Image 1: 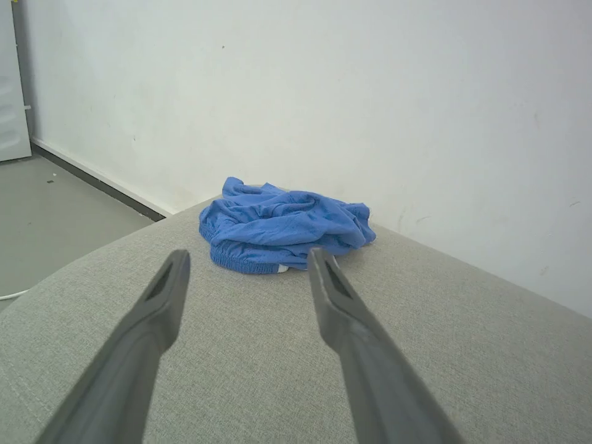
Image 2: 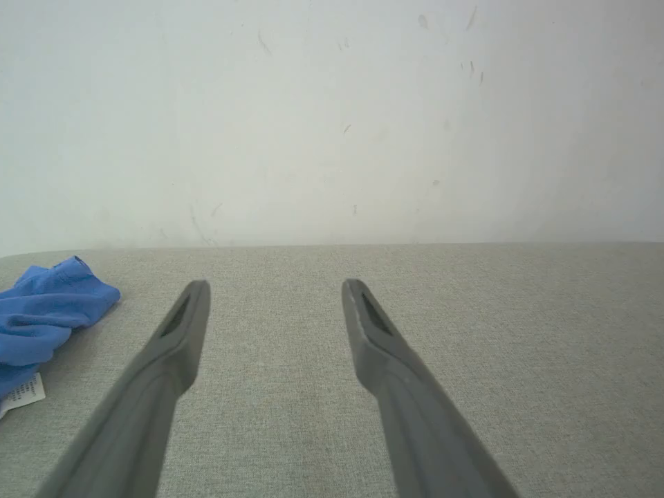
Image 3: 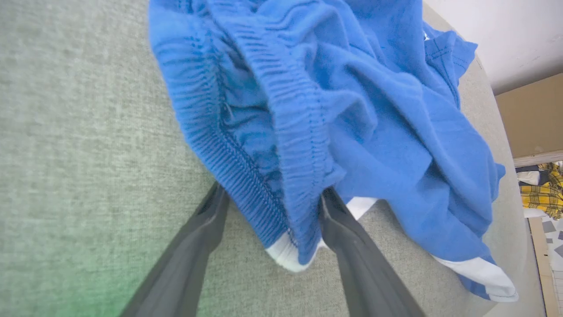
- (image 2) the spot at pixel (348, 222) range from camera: 58.4 cm
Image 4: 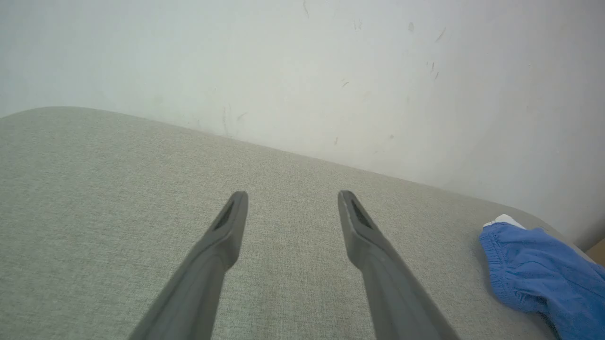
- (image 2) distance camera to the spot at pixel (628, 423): 25.1 cm
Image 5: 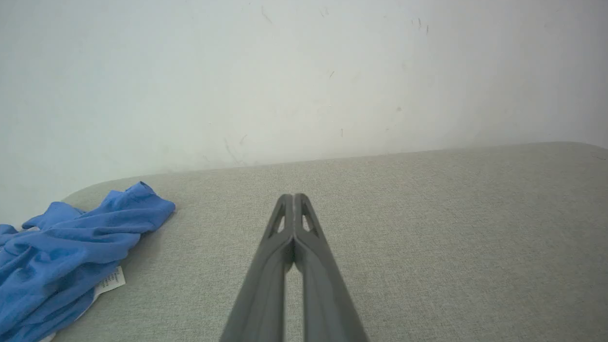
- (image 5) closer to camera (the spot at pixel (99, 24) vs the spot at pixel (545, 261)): the spot at pixel (545, 261)
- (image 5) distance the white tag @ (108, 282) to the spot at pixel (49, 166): 52.9 cm
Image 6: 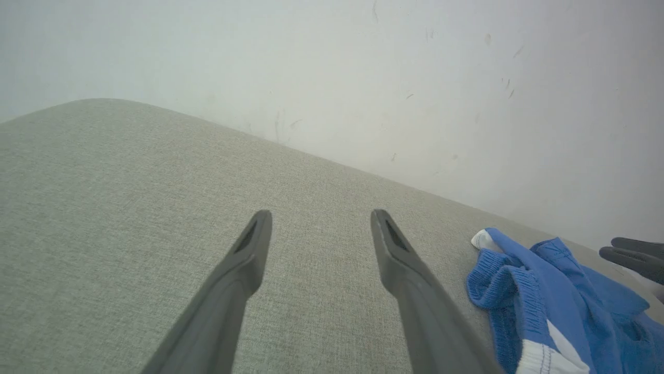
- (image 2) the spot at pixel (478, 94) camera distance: 49.9 cm
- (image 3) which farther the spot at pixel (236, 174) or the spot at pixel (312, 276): the spot at pixel (312, 276)
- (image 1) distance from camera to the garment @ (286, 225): 32.8 cm
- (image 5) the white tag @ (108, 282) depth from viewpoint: 23.5 cm
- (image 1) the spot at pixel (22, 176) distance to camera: 117.0 cm
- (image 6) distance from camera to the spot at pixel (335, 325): 18.1 cm
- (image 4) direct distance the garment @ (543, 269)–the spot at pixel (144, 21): 68.4 cm
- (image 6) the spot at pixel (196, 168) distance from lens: 28.2 cm
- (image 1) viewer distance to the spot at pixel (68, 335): 23.3 cm
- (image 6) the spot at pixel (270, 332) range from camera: 16.5 cm
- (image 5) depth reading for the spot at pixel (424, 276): 22.8 cm
